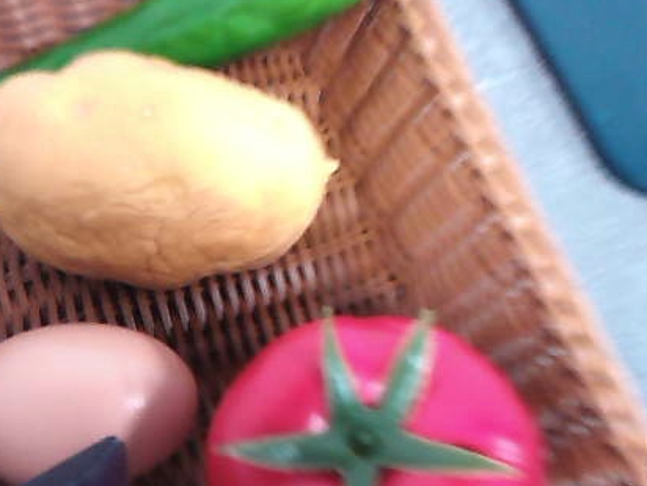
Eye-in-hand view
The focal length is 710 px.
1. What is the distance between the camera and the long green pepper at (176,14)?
About 239 mm
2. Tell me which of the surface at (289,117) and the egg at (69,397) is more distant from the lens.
The surface at (289,117)
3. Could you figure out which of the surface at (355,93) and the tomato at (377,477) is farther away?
The surface at (355,93)
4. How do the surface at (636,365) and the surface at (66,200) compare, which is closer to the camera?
The surface at (66,200)
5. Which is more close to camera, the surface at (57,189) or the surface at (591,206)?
The surface at (57,189)
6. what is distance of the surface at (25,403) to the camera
About 186 mm
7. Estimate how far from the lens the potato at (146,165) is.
About 193 mm
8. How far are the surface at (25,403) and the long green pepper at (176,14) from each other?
About 128 mm
